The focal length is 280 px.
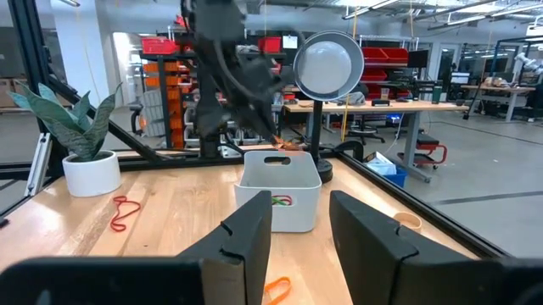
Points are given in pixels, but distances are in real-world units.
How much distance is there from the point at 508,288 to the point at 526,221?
2.812 meters

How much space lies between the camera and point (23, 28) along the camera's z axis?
1.853ft

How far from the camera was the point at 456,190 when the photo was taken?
8.492 ft

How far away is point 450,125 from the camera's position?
520.5cm

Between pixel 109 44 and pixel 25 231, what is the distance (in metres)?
5.259

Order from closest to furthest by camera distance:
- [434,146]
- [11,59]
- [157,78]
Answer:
[157,78]
[434,146]
[11,59]

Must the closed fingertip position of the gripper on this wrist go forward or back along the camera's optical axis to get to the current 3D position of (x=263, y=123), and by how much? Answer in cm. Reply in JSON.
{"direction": "forward", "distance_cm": 34.1}

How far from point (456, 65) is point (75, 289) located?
246.20 inches

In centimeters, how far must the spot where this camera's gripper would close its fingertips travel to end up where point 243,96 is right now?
33.5

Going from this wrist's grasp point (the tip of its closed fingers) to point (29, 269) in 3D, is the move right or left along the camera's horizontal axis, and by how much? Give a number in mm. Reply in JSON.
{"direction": "left", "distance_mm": 42}

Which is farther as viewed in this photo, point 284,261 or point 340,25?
point 340,25

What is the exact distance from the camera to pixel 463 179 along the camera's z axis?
2836 mm

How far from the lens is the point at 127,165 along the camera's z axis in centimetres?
69.3

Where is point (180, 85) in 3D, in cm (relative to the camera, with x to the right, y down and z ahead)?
(-87.0, -64.7, 256.9)

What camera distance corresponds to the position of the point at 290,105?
8.126 feet

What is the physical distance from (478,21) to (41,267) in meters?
6.615

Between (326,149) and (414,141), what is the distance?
100.94 inches

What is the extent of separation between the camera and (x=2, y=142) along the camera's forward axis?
3.431m

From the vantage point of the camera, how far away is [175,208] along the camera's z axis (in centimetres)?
51.2

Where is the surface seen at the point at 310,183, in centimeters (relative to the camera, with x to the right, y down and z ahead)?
(7.3, 5.5, 52.7)

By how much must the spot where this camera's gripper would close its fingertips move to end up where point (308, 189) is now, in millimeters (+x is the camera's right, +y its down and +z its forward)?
(42, 33, 298)

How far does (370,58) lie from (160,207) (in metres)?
4.400

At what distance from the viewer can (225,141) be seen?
80.5 cm

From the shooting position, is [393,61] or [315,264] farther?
[393,61]

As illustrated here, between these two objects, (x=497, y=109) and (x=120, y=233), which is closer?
(x=120, y=233)

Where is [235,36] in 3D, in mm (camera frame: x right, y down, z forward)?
(-50, -158, 364)

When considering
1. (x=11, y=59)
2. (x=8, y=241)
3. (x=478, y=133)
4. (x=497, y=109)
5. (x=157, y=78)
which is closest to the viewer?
(x=8, y=241)
